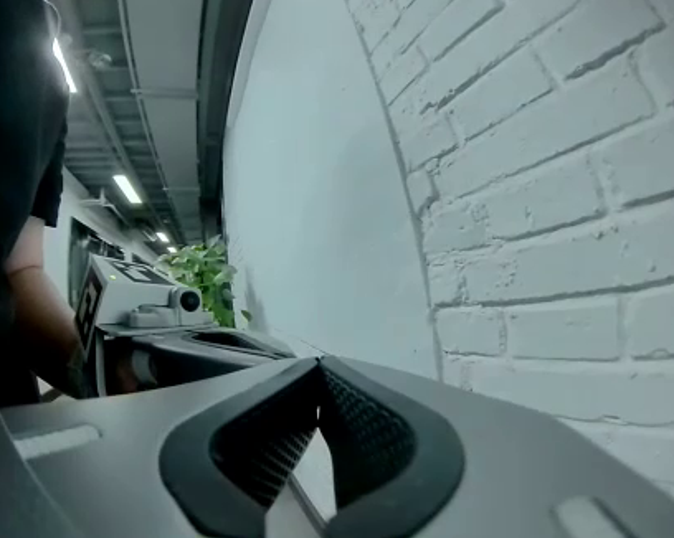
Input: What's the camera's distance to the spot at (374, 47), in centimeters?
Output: 33.9 cm from the camera.
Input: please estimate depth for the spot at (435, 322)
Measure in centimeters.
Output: 33.4 cm.
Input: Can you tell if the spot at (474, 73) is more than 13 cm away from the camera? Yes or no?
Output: yes
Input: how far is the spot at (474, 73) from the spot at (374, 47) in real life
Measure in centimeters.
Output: Roughly 22.6 cm in a straight line.
